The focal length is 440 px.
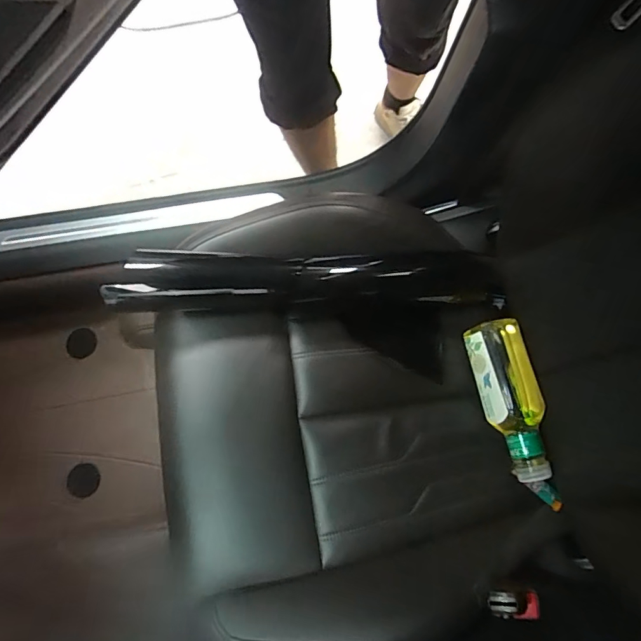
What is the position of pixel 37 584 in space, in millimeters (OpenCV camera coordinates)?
(-428, 401, 653)

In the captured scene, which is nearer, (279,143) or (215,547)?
(215,547)

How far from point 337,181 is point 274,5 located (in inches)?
9.73

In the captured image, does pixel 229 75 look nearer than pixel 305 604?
No

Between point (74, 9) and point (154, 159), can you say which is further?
point (154, 159)

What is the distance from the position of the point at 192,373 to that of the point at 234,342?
0.208ft

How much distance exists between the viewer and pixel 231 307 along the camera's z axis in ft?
1.82

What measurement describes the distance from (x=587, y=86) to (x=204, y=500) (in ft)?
1.94

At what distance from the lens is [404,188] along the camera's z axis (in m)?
0.67

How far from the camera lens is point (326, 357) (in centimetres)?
55.3

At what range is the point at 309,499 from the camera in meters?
0.50

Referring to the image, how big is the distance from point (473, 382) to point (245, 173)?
0.94 m

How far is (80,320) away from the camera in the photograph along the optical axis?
0.76m

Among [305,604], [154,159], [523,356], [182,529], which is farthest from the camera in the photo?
[154,159]

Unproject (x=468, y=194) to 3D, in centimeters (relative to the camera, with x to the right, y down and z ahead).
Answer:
(21.6, -18.1, 64.0)

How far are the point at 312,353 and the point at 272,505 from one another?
0.614ft

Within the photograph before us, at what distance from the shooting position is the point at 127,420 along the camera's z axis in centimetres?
78.1

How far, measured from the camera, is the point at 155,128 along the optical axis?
1249 mm

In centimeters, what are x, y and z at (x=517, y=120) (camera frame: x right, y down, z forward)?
(22.4, -22.4, 50.3)

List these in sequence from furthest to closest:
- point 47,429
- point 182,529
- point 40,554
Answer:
point 47,429 → point 40,554 → point 182,529

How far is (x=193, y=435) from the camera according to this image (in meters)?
0.52

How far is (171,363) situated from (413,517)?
0.35 meters

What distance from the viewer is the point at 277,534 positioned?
0.48 m
